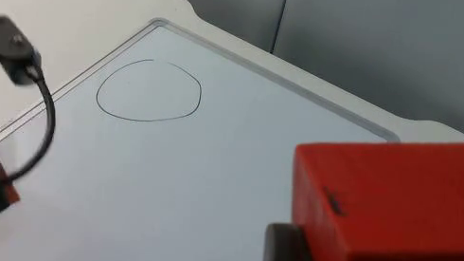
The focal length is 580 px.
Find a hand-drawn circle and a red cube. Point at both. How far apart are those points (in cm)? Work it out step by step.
Hand-drawn circle: at (148, 91), depth ≈ 74.7 cm
Red cube: at (414, 232), depth ≈ 8.3 cm
Gap across the image ≈ 11.1 cm
Depth gap = 74.7 - 8.3 = 66.4 cm
Total distance = sqrt(gap across the image^2 + depth gap^2) = sqrt(11.1^2 + 66.4^2) = 67.3 cm
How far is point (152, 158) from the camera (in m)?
0.665
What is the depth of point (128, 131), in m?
0.691
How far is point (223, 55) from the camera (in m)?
0.828
